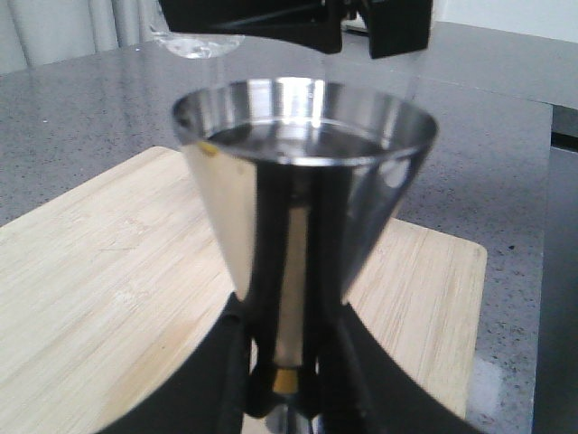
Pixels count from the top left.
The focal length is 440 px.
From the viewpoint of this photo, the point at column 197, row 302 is twenty-four centimetres away.
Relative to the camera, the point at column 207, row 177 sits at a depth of seven centimetres.
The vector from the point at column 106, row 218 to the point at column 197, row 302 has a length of ten centimetres.
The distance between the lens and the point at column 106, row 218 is twenty-nine centimetres.
